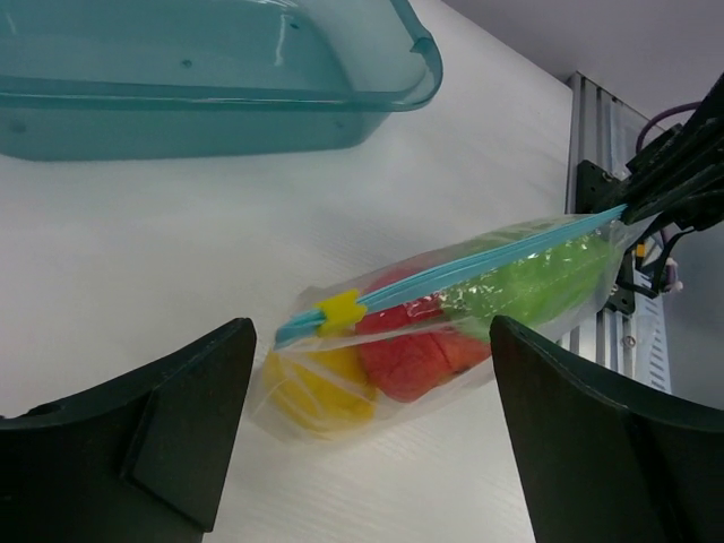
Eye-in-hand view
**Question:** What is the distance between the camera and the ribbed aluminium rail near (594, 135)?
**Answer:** 59.1 centimetres.

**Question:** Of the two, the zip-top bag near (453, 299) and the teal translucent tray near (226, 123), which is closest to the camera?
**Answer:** The zip-top bag.

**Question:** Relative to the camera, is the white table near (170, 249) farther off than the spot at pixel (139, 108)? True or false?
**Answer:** True.

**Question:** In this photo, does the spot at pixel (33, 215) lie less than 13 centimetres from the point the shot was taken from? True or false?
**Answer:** False.

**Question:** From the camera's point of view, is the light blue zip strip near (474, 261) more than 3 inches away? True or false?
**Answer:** True.

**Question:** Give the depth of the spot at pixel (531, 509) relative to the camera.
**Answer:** 11.3 centimetres.

